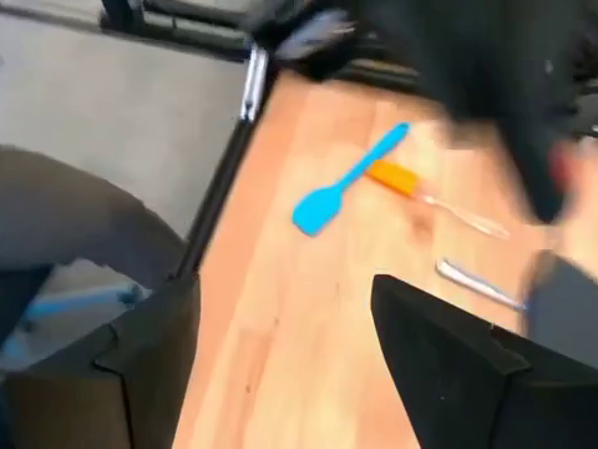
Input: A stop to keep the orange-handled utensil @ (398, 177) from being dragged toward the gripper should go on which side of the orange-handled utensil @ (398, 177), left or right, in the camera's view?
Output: left
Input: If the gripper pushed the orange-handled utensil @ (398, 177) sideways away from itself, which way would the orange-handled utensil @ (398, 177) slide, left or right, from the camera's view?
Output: right
